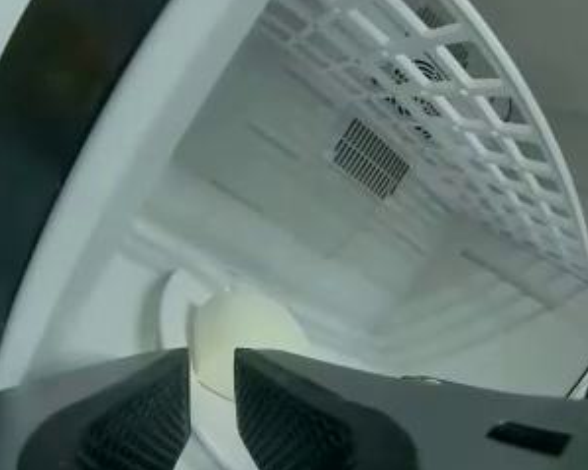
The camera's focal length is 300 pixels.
is the camera less than 16 cm away from pixel (429, 75)
Return a boolean. -> False
is the camera less than 8 cm away from pixel (408, 52)
Return a boolean. -> False
is the camera less than 6 cm away from pixel (219, 337)
Return a boolean. -> False
